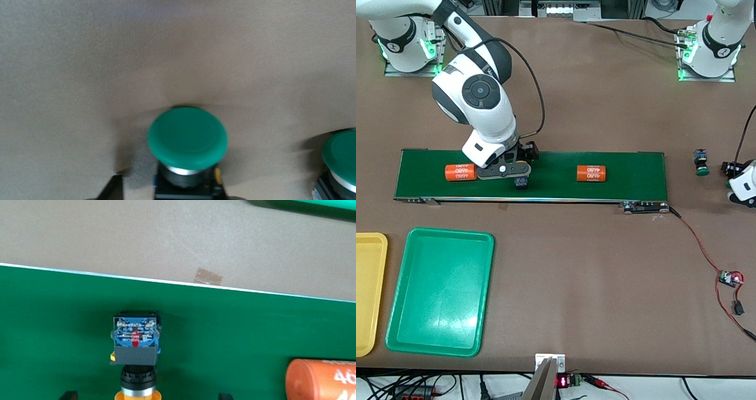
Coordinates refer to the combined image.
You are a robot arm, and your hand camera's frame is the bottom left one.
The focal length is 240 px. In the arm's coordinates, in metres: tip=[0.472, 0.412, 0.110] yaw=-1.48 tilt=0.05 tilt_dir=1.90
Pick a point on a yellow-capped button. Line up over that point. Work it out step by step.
Yellow-capped button: pixel (136, 364)
Where the gripper would land: (152, 389)
Error right in the image: about -0.011 m
Error up in the image: about 0.019 m
Image right, in the arm's axes = (cos(yaw), sin(yaw)) = (cos(-1.48), sin(-1.48)) = (0.091, -0.996)
Image up, in the arm's axes = (-sin(yaw), cos(yaw)) = (0.996, 0.091)
Move = error right * image right + error up * image up = -0.011 * (0.091, -0.996) + 0.019 * (0.996, 0.091) = (0.018, 0.013) m
Target = tip + move = (0.472, 0.412) + (0.018, 0.013) = (0.490, 0.425) m
Distance to move = sqrt(0.018^2 + 0.013^2) = 0.022 m
Lined up already (within 0.02 m)? 0.022 >= 0.02, so no
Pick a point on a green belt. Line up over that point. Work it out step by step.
Green belt: pixel (244, 343)
Where the gripper would land: (152, 389)
Error right in the image: about 0.077 m
Error up in the image: about 0.027 m
Image right, in the arm's axes = (cos(yaw), sin(yaw)) = (cos(-1.48), sin(-1.48)) = (0.091, -0.996)
Image up, in the arm's axes = (-sin(yaw), cos(yaw)) = (0.996, 0.091)
Move = error right * image right + error up * image up = 0.077 * (0.091, -0.996) + 0.027 * (0.996, 0.091) = (0.034, -0.074) m
Target = tip + move = (0.472, 0.412) + (0.034, -0.074) = (0.506, 0.338) m
Distance to move = sqrt(0.034^2 + (-0.074)^2) = 0.081 m
Lined up already (within 0.02 m)? 0.081 >= 0.02, so no
